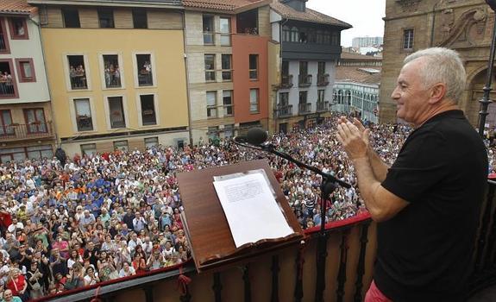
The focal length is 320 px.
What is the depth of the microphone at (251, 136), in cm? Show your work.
Edge pixels: (235, 136), (265, 142)
Physical size parallel to the image plane ≈ 19.3 cm
Size in pixels = √((265 − 235)² + (142 − 136)²) = 31 px
Distance = focal length × physical size / size in pixels = 320 × 19.3 / 31 = 199.2 cm
